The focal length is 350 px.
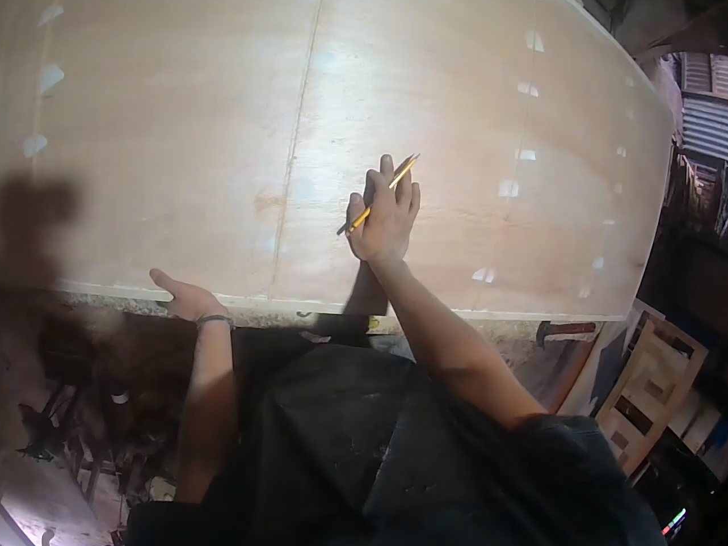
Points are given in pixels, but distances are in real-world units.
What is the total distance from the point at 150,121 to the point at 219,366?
0.374m

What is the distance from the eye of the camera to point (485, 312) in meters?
0.734

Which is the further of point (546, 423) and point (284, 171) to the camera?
point (284, 171)

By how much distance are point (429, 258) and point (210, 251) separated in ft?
1.239

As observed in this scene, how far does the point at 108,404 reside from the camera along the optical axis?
1.282 m

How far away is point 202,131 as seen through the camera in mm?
424

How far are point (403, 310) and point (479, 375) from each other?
0.158 meters

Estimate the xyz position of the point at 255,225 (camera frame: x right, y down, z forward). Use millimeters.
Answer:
(-161, -73, 505)

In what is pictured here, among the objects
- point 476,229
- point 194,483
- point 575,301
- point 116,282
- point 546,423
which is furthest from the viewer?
point 575,301

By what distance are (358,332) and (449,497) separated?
1.684ft

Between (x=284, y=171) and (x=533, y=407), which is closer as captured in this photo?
(x=533, y=407)

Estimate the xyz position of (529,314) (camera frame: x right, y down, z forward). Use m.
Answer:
(0.429, 0.102, 0.819)

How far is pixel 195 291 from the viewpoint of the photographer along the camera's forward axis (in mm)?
494

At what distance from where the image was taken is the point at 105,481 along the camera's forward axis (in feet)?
4.547

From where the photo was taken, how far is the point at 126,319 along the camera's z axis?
125.6cm

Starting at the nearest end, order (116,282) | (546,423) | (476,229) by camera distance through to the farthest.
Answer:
(546,423), (116,282), (476,229)

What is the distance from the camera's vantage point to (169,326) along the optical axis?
4.532 ft

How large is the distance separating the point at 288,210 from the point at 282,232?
0.035m

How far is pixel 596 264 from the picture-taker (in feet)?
2.694

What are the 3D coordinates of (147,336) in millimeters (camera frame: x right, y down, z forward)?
(-959, 288, 1327)

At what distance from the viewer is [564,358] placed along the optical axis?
209.2 cm

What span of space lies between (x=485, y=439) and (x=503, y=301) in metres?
0.563

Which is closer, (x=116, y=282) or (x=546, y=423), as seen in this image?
(x=546, y=423)
